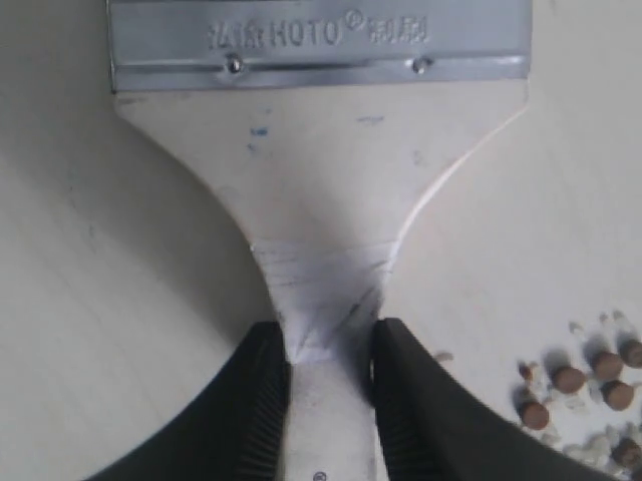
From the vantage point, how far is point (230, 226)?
0.404ft

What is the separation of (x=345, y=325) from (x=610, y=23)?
0.321 ft

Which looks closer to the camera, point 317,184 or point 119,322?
point 317,184

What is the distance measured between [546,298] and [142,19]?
0.115 m

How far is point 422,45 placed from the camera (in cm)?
10.0

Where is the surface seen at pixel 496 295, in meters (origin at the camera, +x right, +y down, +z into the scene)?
(0.046, 0.019, 0.129)

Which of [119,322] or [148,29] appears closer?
[148,29]

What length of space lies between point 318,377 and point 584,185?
0.082 metres

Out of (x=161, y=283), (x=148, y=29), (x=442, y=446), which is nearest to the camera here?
(x=442, y=446)

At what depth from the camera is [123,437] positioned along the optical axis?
129 mm

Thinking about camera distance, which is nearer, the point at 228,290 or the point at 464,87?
the point at 464,87

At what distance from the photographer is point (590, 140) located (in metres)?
0.125

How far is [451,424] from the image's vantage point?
0.242 feet

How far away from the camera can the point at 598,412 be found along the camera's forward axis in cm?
13.5

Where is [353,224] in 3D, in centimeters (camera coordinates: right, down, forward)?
(0.7, 0.1, 10.6)

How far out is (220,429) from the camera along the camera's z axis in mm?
74

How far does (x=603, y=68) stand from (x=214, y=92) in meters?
0.095

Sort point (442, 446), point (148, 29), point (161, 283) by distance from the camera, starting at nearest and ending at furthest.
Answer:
point (442, 446), point (148, 29), point (161, 283)

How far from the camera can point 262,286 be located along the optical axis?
0.126 meters

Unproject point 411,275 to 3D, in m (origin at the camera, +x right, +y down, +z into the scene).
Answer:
(0.024, 0.014, 0.127)

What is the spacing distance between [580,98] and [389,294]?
68mm

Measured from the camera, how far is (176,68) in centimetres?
9.8
